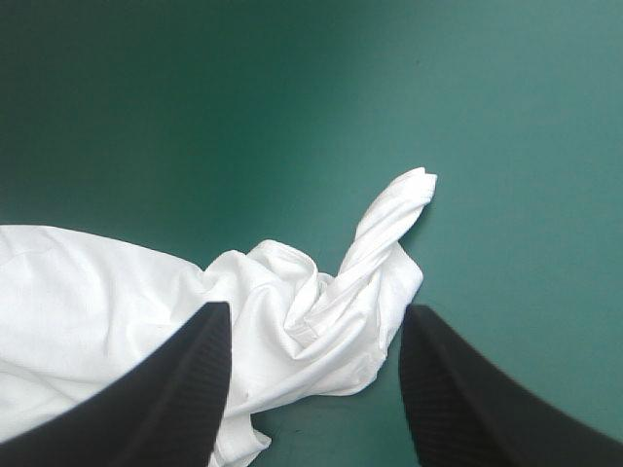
Prompt: I'd like the distance from the camera to point x=53, y=43.
[A] 0.17 meters
[B] 0.09 meters
[C] 0.56 meters
[D] 0.31 meters
Response: C

Prompt: Next: depth of point x=374, y=141 minus depth of point x=464, y=314.
[A] 0.07 meters
[B] 0.13 meters
[C] 0.04 meters
Response: A

Prompt: How much distance lies between point x=349, y=170 and point x=53, y=43, point to point?
[A] 0.27 meters
[B] 0.19 meters
[C] 0.54 meters
[D] 0.38 meters
Response: D

Prompt: From where this photo was taken, how far away is point x=349, y=170?
[A] 1.05 meters
[B] 1.62 meters
[C] 0.68 meters
[D] 0.44 meters
Response: D

